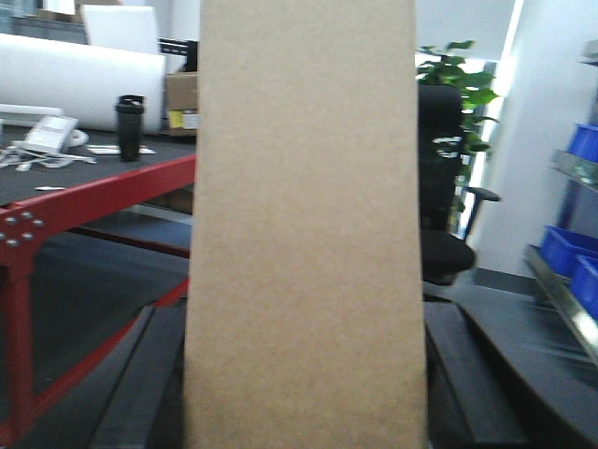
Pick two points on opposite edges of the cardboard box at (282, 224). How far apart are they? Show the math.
Real size ≈ 4.5 cm
Edge pixels: (194, 224), (418, 224)
Apparent size = 418 − 194 = 224 px
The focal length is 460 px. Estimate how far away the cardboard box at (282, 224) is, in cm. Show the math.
Distance = focal length × real size / apparent size = 460 × 4.5 / 224 = 9.2 cm
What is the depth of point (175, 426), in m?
0.08
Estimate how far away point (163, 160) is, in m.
1.66
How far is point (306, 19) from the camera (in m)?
0.10
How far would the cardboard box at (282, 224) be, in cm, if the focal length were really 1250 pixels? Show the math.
Distance = focal length × real size / apparent size = 1250 × 4.5 / 224 = 25.1 cm
